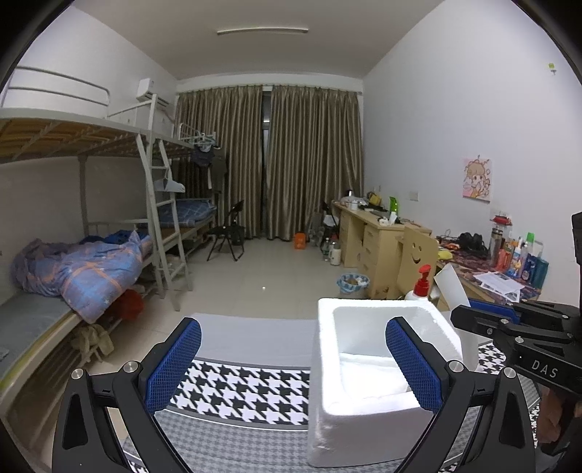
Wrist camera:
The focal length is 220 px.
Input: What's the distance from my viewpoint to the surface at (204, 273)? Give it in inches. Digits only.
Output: 97.1
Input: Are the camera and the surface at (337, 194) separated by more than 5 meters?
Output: No.
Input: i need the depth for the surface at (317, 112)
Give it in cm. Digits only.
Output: 322.1
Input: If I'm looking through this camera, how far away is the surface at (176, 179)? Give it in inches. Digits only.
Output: 134.0
